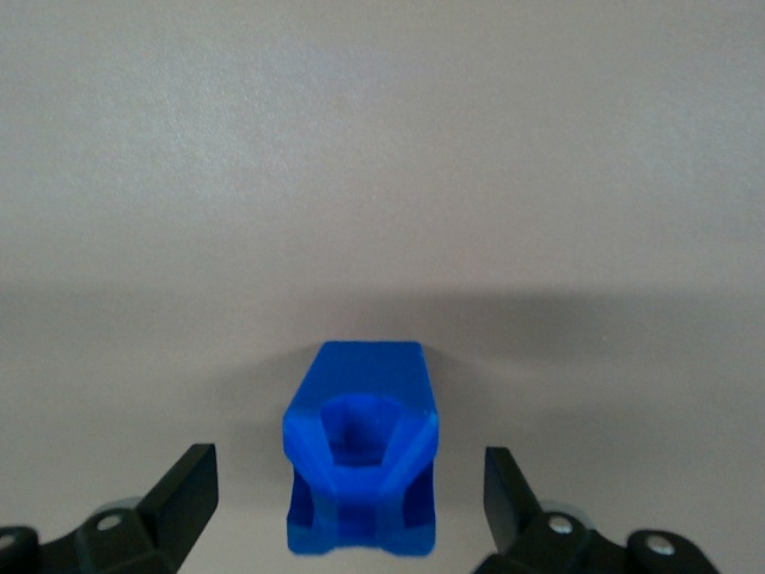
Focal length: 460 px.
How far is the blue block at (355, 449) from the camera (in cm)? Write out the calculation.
True span: about 4.6 cm
Opposite edges: (285, 449), (436, 449)
Span in the image = 436 - 285 = 151 px
Distance = focal length * true span / span in the image = 460 * 4.6 / 151 = 14.0 cm
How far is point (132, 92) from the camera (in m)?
0.20
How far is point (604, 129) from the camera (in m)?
0.20
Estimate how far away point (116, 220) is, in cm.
20.7
